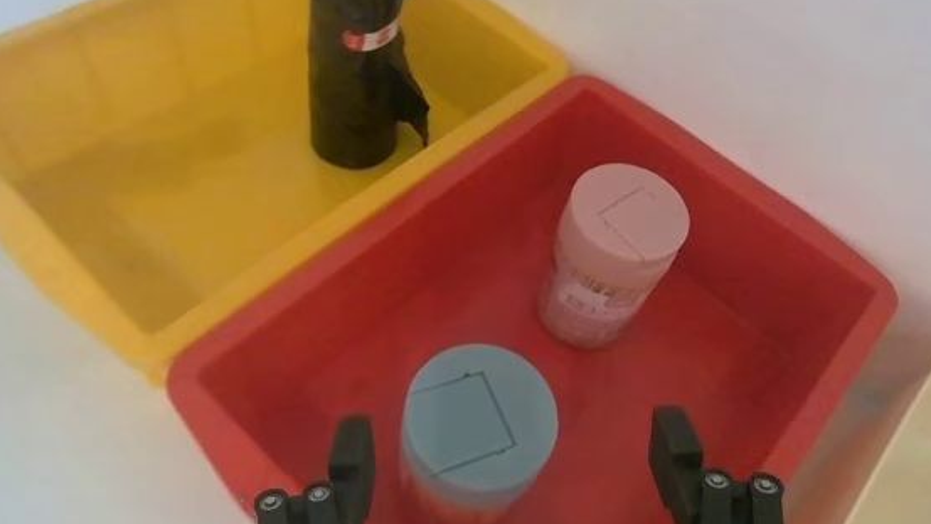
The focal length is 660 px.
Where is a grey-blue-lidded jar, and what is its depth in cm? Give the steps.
Pixel: (480, 411)
Endpoints: (403, 439), (556, 439)
Span in pixels = 556 - 403 = 153 px
Real span ≈ 4.7 cm
Distance from the camera = focal length × real span / span in pixels = 660 × 4.7 / 153 = 20.3 cm
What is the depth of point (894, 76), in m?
0.241
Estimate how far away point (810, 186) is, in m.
0.289
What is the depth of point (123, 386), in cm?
27.6
